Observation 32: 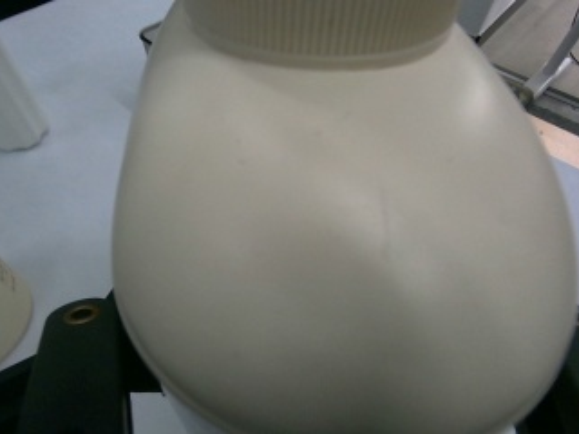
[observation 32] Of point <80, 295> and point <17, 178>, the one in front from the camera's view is point <80, 295>.
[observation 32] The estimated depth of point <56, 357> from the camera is 6.4 cm.
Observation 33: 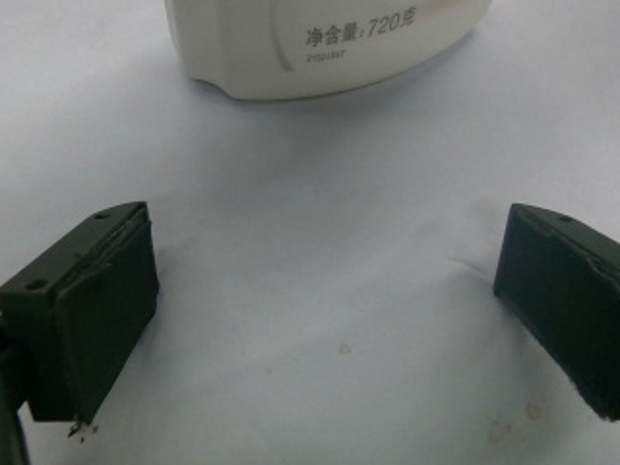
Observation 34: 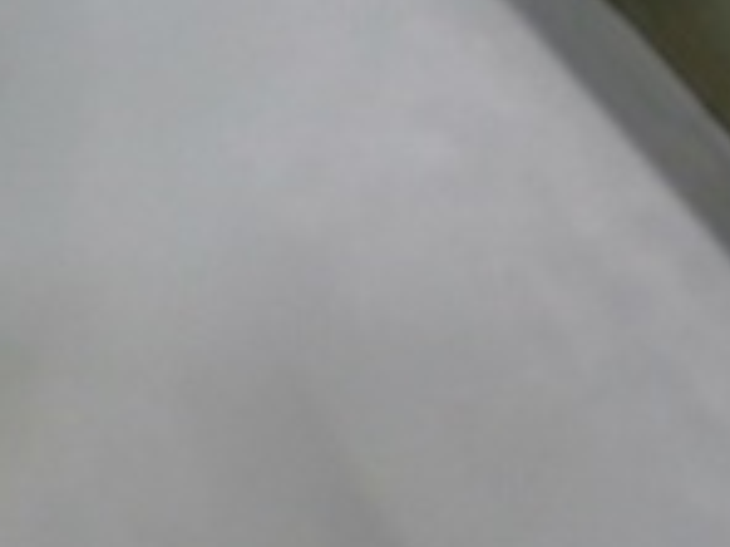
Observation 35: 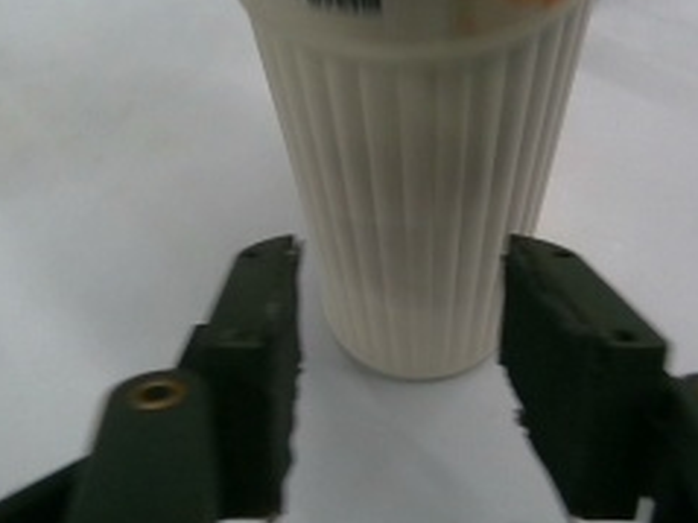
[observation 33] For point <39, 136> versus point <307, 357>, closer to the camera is point <307, 357>.
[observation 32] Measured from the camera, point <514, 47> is 162.2 cm away.
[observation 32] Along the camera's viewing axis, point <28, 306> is 24.2 cm out.
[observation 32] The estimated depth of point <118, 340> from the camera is 7.1 cm.
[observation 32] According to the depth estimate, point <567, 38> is 138.1 cm from the camera.
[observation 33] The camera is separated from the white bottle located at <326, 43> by 10.5 cm.
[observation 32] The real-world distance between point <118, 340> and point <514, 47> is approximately 194.1 cm.
